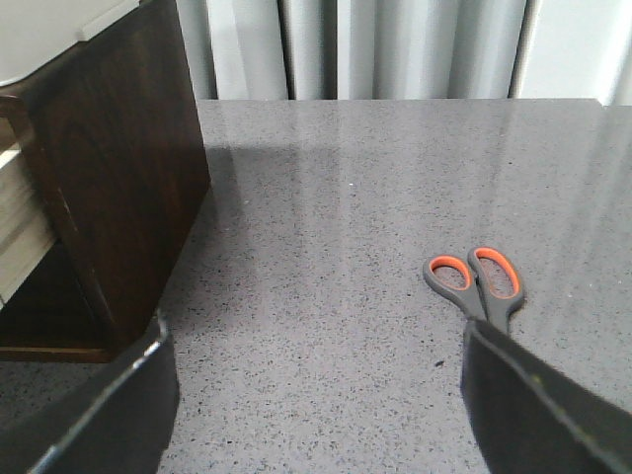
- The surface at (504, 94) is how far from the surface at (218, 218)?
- Around 47.9cm, point to point.
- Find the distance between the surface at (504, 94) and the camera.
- About 72.4cm.
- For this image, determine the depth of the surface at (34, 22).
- Maybe 25.3cm.
